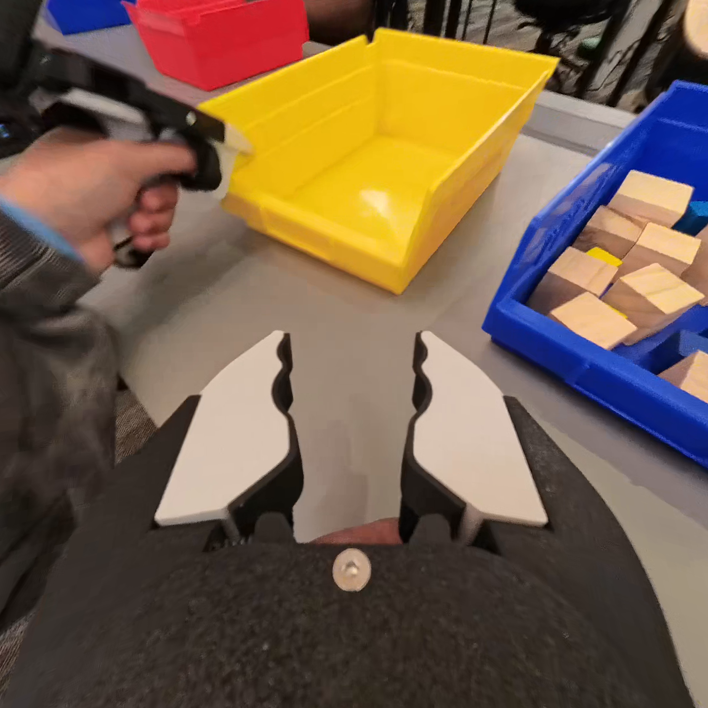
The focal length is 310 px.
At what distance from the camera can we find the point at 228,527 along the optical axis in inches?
2.42

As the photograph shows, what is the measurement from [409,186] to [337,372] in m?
0.27

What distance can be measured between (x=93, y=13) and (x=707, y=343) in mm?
1484

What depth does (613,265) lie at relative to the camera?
0.832 feet

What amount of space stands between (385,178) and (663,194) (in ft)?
0.88

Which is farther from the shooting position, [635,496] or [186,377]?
[186,377]

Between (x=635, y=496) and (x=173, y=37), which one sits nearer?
(x=635, y=496)

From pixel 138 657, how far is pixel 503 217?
0.40 m

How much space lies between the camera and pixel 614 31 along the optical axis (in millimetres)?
1684

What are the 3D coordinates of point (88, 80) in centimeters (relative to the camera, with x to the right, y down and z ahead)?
(-14.7, -15.2, 17.3)

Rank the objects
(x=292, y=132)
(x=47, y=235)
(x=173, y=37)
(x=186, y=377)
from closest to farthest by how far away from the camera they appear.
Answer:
(x=47, y=235) → (x=186, y=377) → (x=292, y=132) → (x=173, y=37)

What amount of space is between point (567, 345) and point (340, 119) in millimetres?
376

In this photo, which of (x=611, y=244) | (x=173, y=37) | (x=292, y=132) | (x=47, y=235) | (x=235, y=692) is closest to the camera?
(x=235, y=692)

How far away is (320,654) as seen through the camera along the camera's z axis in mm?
40

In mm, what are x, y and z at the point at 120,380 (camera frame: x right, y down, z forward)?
(-198, 22, 261)

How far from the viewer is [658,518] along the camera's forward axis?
17.5 cm

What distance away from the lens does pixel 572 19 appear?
1954mm

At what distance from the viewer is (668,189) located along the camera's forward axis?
26.7 centimetres

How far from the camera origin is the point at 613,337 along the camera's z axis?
0.20m

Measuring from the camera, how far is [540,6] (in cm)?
196.8

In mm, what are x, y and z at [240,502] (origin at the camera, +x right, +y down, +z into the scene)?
(-23, 30, 62)

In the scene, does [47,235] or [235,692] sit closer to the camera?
[235,692]

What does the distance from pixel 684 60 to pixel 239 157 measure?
5.656 ft
